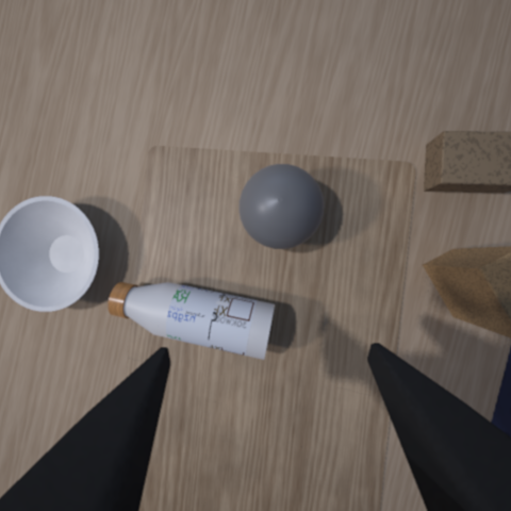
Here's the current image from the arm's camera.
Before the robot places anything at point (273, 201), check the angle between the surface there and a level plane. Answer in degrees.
about 9 deg

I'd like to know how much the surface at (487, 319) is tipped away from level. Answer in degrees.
about 90 deg

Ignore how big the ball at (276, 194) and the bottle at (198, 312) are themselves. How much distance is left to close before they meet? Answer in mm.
about 45 mm

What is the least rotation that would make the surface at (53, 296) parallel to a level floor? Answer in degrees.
about 45 deg

